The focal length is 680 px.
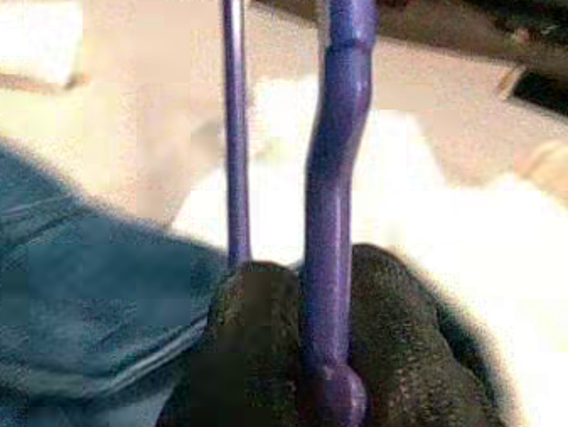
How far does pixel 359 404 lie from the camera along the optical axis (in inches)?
2.57

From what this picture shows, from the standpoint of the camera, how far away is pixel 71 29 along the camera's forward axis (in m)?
0.44

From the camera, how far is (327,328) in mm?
69

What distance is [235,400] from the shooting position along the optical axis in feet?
0.20

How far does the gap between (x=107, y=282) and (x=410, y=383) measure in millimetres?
165

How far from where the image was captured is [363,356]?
7.0cm

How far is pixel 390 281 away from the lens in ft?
0.26

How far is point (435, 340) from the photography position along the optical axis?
0.07m

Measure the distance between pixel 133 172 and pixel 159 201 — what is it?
2.8cm

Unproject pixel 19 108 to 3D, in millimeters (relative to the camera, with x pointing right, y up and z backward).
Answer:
(-152, 60, -382)

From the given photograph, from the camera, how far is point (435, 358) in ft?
0.22

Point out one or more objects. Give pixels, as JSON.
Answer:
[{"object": "purple wire hanger", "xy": [336, 64]}]

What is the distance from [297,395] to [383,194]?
0.955 ft

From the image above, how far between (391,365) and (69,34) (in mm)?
412

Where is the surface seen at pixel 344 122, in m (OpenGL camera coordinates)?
(0.006, 0.009, -0.070)
